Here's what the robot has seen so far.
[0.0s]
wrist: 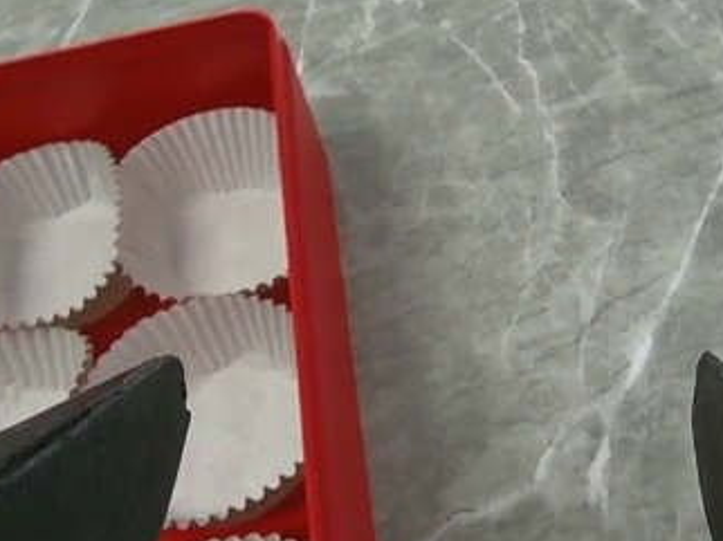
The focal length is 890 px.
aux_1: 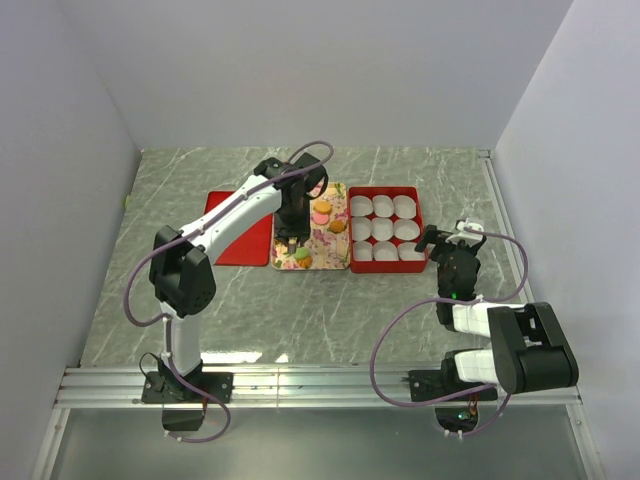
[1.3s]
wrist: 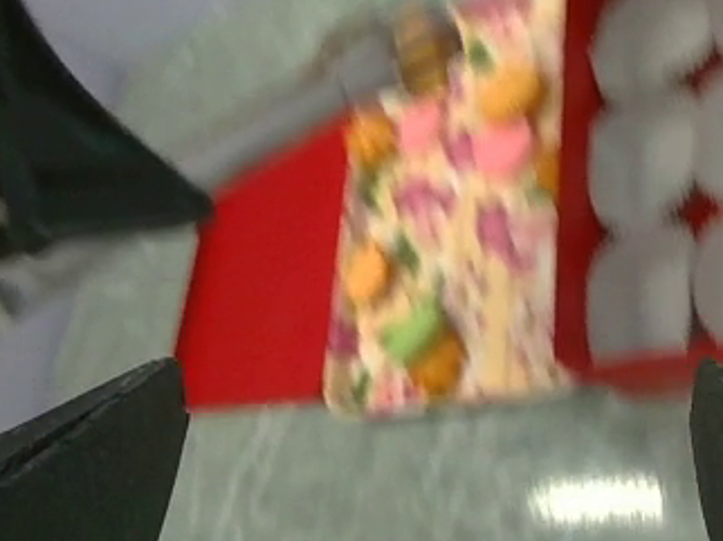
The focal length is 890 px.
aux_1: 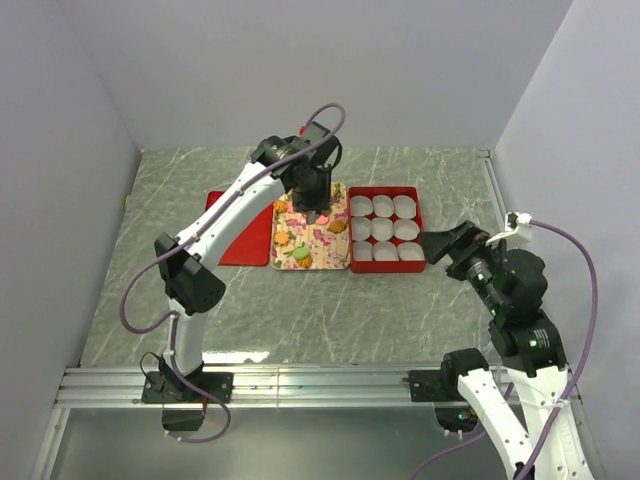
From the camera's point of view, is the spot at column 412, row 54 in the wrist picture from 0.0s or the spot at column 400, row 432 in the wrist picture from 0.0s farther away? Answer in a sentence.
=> The spot at column 412, row 54 in the wrist picture from 0.0s, it's more distant.
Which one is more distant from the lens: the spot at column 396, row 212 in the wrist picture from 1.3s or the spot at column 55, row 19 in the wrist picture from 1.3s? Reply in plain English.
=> Probably the spot at column 55, row 19 in the wrist picture from 1.3s.
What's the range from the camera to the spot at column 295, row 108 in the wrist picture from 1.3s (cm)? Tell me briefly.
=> Estimated at 40 cm.
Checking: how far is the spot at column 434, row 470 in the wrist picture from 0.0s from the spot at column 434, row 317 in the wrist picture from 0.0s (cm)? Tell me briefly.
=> Roughly 5 cm.
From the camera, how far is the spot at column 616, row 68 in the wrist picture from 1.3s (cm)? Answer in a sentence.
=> Its depth is about 50 cm.
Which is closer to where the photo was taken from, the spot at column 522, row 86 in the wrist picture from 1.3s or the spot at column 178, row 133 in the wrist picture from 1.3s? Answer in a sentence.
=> It's the spot at column 522, row 86 in the wrist picture from 1.3s.
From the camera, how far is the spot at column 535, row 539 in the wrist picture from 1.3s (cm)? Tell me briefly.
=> About 46 cm.
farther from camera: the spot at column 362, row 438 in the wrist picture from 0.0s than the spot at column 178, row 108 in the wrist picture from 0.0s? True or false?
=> false
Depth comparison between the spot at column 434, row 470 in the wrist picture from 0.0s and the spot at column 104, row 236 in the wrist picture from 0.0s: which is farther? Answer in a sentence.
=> I think the spot at column 104, row 236 in the wrist picture from 0.0s.
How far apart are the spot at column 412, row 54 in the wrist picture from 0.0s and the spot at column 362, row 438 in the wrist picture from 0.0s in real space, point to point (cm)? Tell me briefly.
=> Just about 18 cm.
